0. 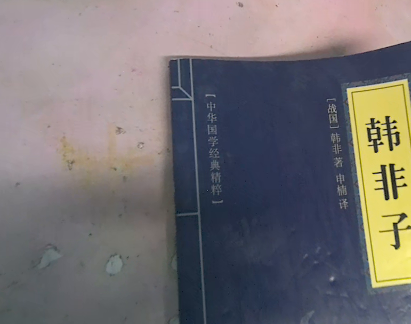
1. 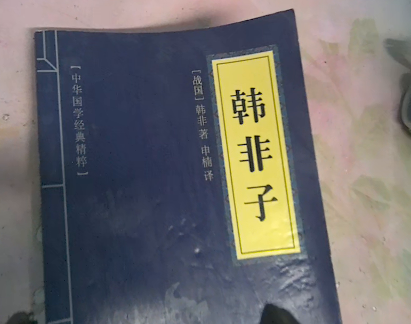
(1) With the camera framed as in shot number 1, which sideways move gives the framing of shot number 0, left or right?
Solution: left
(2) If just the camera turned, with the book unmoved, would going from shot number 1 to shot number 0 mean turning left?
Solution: yes
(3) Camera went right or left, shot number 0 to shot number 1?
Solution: right
